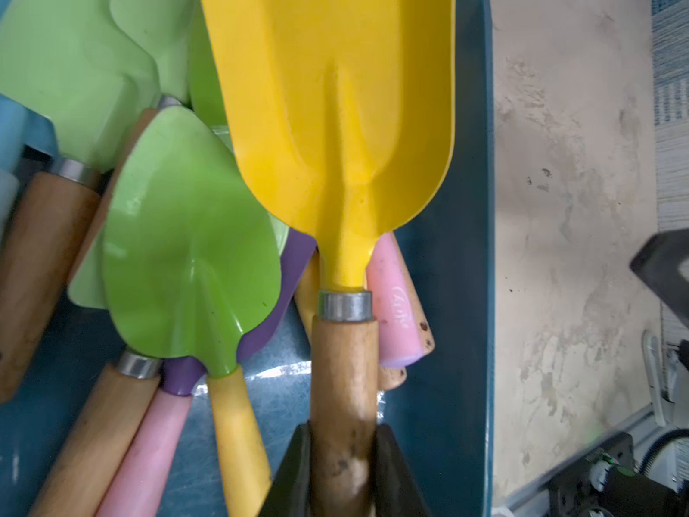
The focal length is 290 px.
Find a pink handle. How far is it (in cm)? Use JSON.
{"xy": [137, 489], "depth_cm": 12.7}
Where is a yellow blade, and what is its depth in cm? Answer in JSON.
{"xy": [338, 72], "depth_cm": 8.6}
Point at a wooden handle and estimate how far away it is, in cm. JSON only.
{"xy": [102, 433], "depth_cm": 12.2}
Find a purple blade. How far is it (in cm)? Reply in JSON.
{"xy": [300, 244], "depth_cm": 15.8}
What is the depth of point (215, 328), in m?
0.141
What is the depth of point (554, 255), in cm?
32.3
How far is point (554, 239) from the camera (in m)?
0.324
